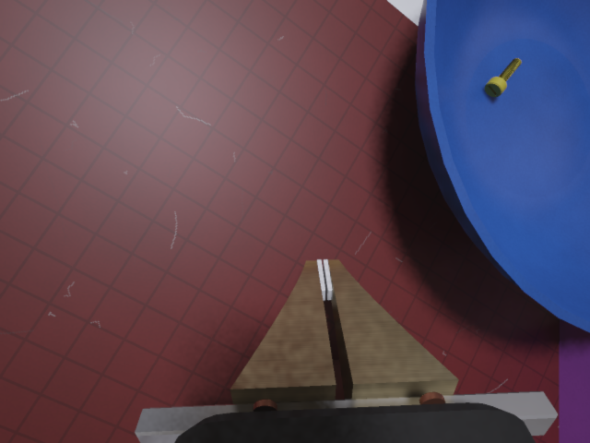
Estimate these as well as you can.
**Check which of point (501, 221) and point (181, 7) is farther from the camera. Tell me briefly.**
Point (501, 221), by depth.

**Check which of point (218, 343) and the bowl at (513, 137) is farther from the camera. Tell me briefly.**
The bowl at (513, 137), by depth.

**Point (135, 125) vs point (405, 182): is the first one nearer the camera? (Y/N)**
Y

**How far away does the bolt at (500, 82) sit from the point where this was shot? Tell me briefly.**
Roughly 14.3 cm from the viewpoint.

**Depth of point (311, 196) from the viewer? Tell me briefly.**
Around 13.5 cm.

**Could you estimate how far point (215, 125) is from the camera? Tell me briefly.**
12.6 cm, roughly.

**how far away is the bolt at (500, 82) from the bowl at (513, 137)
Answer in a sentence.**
It's about 2.6 cm.

